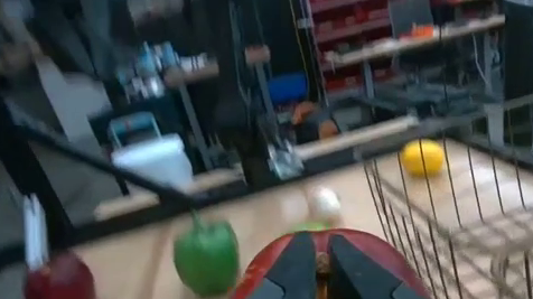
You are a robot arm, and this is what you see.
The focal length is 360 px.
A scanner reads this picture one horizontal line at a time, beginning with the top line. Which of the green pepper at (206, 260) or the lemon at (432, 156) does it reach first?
the lemon
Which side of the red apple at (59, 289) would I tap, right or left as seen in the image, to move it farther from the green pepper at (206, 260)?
right
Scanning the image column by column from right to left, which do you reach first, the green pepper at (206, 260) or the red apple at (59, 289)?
the green pepper
